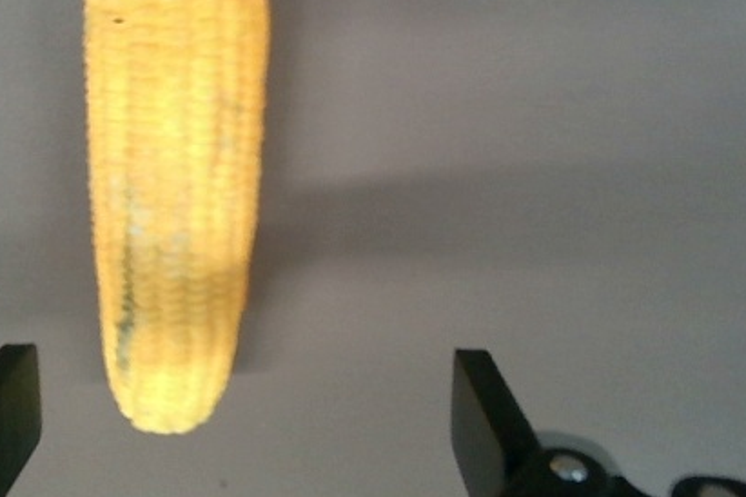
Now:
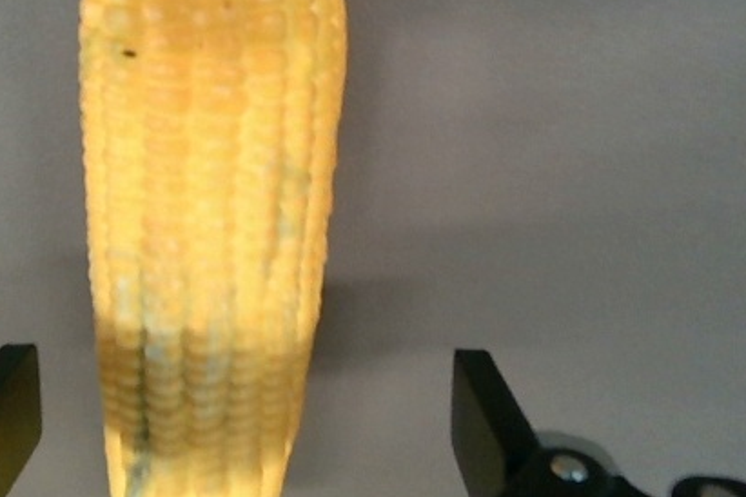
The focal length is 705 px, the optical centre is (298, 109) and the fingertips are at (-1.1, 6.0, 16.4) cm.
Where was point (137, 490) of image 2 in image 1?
[124, 344]
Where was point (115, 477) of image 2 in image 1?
[108, 337]
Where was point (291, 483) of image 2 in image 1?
[237, 369]
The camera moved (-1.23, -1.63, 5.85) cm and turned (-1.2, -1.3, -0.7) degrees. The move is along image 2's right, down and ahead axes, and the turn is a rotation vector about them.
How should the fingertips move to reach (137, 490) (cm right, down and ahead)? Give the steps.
Same point in image 1: (124, 344)
Lens distortion: small
Without the rotation = (124, 344) rotated by (1.2, 1.3, 0.7) degrees = (139, 324)
Shift in y = 324 − 490 = -166 px
Pixels from centre = 324 − 109 = 215 px
Depth = (focal length × move down − pixels from centre × move ahead) ÷ shift = (705 × (-1.63) − 215 × 5.85) ÷ (-166) = (-1149.15 − 1257.75) ÷ (-166) = -2406.9 ÷ (-166) = 14.5 cm
Right of the camera = (x − centre x) × depth ÷ focal length = (137 − 298) × 14.5 ÷ 705 = -3.3 cm
Down from the camera = (y − centre y) × depth ÷ focal length = (490 − 109) × 14.5 ÷ 705 = 7.8 cm
From the fingertips = (right, down, depth) − fingertips = (-3.3, 7.8, 14.5) − (-1.1, 6.0, 16.4) = (-2.2, 1.8, -1.9) cm
Between the fingers? maybe
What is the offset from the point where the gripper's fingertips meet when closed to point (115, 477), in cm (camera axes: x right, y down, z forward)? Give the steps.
Same point in image 1: (108, 337)
Lens distortion: small
Without the rotation = (108, 337) rotated by (1.2, 1.3, 0.7) degrees = (124, 317)
Shift in y = 317 − 477 = -160 px
Pixels from centre = 317 − 109 = 208 px
Depth = (focal length × move down − pixels from centre × move ahead) ÷ shift = (705 × (-1.63) − 208 × 5.85) ÷ (-160) = (-1149.15 − 1216.8) ÷ (-160) = -2365.95 ÷ (-160) = 14.8 cm
Right of the camera = (x − centre x) × depth ÷ focal length = (115 − 298) × 14.8 ÷ 705 = -3.8 cm
Down from the camera = (y − centre y) × depth ÷ focal length = (477 − 109) × 14.8 ÷ 705 = 7.7 cm
From the fingertips = (right, down, depth) − fingertips = (-3.8, 7.7, 14.8) − (-1.1, 6.0, 16.4) = (-2.7, 1.7, -1.6) cm
Between the fingers? maybe
